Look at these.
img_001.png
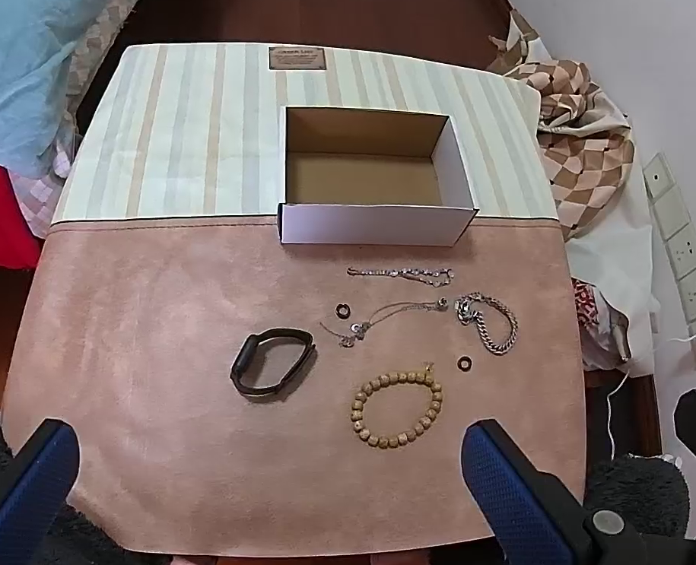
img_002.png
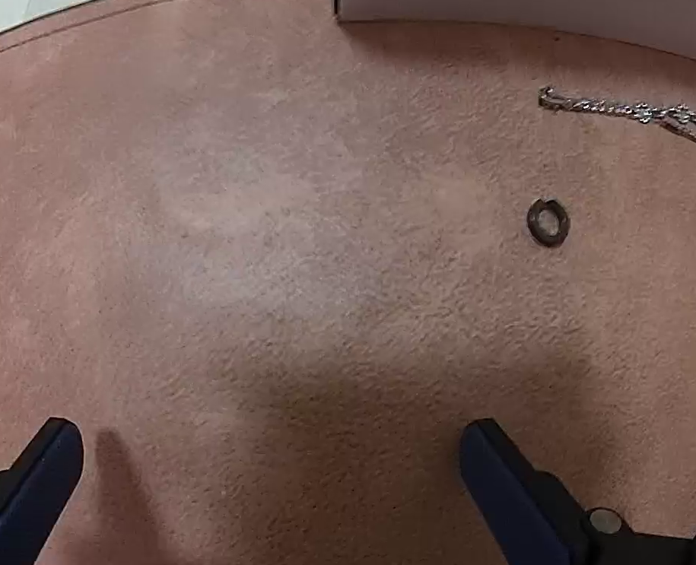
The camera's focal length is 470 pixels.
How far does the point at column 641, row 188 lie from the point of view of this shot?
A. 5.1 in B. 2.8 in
A
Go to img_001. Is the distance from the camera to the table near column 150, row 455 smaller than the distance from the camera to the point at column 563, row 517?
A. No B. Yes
A
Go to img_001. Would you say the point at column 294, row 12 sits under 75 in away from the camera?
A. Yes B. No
A
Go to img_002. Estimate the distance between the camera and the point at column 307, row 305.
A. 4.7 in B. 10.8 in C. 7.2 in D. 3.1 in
A
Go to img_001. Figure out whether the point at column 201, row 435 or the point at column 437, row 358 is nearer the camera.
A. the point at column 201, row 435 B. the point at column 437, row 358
A
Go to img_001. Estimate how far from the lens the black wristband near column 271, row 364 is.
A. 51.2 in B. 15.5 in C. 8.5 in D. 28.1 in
B
